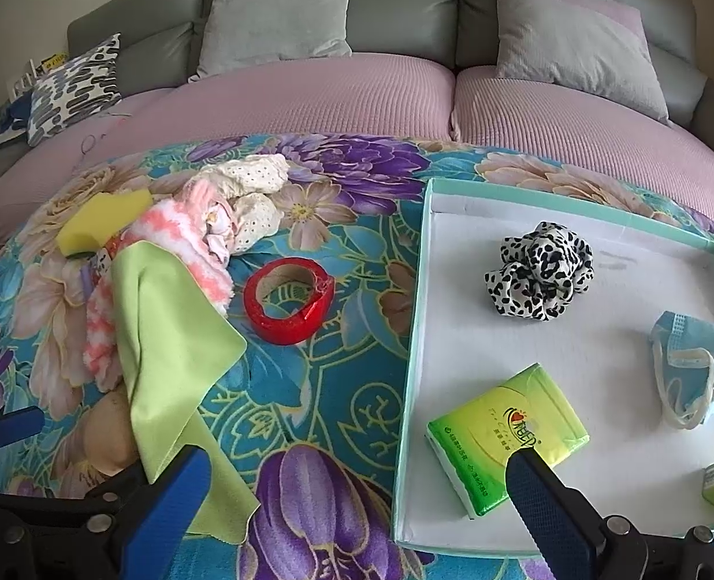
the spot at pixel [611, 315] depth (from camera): 189 mm
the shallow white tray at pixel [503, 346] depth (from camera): 183 mm
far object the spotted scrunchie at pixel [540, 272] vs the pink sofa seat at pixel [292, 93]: the pink sofa seat
